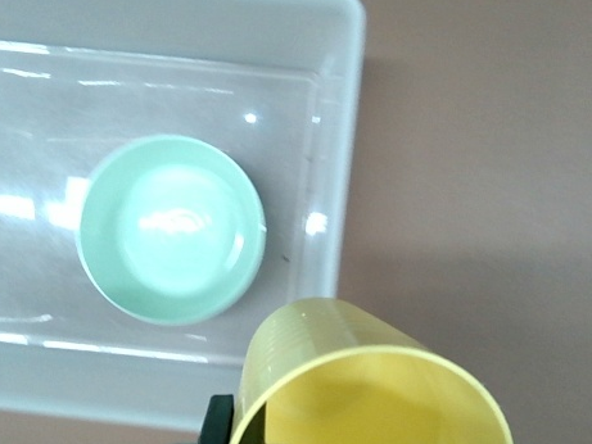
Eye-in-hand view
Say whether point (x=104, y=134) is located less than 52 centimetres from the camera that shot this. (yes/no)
yes
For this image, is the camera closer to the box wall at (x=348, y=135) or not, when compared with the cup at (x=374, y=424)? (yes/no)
no
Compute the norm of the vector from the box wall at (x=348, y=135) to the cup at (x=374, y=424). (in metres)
Somewhere around 0.147 metres.
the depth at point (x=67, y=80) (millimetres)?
Roughly 354 millimetres.
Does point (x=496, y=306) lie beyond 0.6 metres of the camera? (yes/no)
no
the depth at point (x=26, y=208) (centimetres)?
35.1 centimetres, roughly.
